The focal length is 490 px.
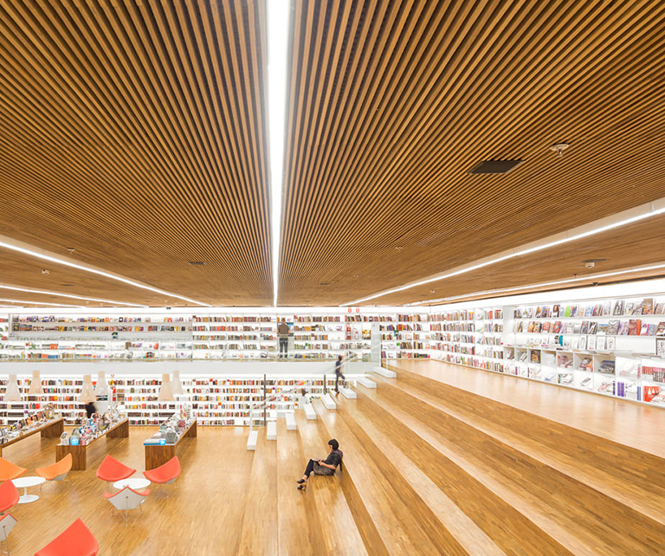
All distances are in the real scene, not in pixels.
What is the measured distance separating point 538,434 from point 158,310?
14.5 meters

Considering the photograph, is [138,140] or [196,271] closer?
[138,140]

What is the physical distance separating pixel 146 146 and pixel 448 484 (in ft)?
15.6

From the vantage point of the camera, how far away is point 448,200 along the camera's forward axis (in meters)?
4.51

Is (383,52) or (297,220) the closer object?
(383,52)

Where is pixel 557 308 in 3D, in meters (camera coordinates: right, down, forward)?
(4.85, 0.71, 11.43)

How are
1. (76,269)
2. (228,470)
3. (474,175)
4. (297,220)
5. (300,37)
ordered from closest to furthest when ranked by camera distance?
1. (300,37)
2. (474,175)
3. (297,220)
4. (76,269)
5. (228,470)

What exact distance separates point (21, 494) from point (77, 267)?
12.7ft

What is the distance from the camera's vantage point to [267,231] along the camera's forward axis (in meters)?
5.74

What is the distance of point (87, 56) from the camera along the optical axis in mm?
2055

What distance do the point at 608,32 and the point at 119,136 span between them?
247cm

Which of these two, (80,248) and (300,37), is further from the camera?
(80,248)

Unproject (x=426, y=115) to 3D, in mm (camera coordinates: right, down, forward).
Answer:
(500, -893, 2865)

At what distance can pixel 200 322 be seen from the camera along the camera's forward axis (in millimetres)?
18476

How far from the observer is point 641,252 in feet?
23.6

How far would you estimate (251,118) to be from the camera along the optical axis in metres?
2.81

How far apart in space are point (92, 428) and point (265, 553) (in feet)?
19.7

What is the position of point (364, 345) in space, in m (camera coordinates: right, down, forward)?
(0.97, 2.30, 16.53)

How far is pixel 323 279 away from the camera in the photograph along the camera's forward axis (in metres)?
9.80

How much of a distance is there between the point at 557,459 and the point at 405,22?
4696 millimetres

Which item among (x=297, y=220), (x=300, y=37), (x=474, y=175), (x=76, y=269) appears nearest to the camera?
(x=300, y=37)

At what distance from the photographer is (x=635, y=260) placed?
8.00 m

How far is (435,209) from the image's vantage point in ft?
15.7
